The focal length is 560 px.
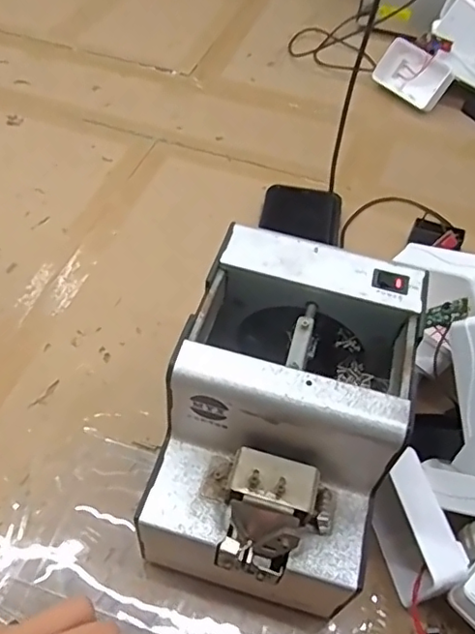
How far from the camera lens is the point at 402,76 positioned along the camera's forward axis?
2.420 ft

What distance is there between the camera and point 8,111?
2.136 feet

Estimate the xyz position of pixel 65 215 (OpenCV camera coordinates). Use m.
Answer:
(-0.170, -0.100, 0.553)

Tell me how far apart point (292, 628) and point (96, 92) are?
61.8 cm

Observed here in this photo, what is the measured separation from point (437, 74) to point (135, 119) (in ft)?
1.21

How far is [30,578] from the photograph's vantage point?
0.35 m

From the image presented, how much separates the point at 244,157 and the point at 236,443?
406mm

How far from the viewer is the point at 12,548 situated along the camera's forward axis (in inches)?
14.11

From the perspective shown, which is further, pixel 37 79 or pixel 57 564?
pixel 37 79

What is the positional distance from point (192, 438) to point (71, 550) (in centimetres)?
12.1

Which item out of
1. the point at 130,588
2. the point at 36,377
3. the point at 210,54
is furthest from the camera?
the point at 210,54

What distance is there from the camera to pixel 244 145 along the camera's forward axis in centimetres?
64.1

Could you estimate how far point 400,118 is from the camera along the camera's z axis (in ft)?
2.28

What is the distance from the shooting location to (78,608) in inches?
11.42

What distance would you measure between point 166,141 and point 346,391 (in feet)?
1.48

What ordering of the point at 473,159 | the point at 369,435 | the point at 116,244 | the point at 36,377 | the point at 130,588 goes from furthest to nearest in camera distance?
1. the point at 473,159
2. the point at 116,244
3. the point at 36,377
4. the point at 130,588
5. the point at 369,435

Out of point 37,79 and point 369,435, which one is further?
point 37,79

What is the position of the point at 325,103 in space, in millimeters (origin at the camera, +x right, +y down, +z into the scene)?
(108, -263, 697)

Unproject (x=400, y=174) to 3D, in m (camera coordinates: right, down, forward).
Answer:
(0.183, -0.159, 0.633)

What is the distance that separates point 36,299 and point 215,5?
0.61 metres

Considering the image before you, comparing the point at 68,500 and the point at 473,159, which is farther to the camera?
the point at 473,159

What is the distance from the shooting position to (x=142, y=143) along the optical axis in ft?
2.08

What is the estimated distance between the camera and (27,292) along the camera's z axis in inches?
19.26
